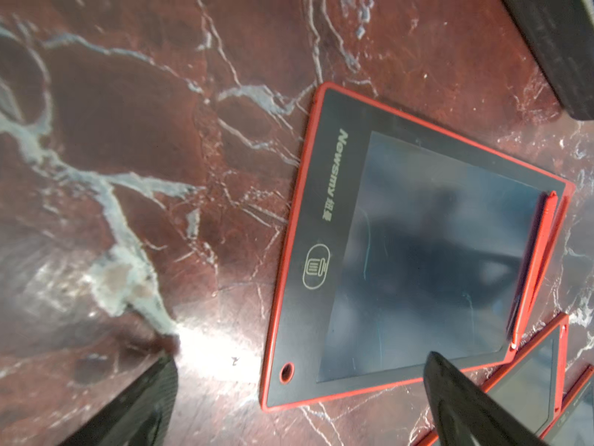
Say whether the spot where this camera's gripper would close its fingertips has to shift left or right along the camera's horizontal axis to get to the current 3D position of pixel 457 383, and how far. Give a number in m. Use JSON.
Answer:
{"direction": "right", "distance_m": 0.048}

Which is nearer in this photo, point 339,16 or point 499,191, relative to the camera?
point 339,16

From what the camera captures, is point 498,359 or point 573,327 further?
point 573,327

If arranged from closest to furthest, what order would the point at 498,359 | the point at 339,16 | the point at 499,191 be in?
1. the point at 339,16
2. the point at 499,191
3. the point at 498,359

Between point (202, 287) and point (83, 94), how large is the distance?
71mm

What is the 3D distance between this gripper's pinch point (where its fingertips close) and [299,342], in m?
0.026

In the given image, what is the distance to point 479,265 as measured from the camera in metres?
0.164

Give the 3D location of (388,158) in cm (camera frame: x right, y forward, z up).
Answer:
(4.3, 11.8, 2.8)

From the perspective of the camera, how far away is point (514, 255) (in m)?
0.178

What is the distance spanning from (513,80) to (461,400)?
163mm

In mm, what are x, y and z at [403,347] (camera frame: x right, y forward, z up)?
(65, 152, -71)

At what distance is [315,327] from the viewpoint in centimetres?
12.3

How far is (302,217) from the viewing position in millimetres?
107

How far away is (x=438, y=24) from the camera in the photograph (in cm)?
11.6

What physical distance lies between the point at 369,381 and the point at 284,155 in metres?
0.130

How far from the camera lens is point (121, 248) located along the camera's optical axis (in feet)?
0.289

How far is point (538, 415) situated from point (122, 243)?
409mm

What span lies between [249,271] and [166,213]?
0.128 ft

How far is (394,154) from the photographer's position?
119mm

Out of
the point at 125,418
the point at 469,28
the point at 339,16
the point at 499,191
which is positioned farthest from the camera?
the point at 499,191

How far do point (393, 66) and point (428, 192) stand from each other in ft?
0.200

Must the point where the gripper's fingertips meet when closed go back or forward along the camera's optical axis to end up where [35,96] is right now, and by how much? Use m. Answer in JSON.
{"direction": "back", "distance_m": 0.024}

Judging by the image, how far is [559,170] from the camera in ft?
0.596

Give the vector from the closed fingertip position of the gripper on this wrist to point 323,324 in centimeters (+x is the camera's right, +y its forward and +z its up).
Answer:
(1.2, 2.9, 0.3)

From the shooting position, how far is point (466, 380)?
0.253 feet

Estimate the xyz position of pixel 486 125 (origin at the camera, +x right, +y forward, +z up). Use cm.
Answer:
(10.9, 14.2, 5.3)

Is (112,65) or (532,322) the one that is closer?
(112,65)
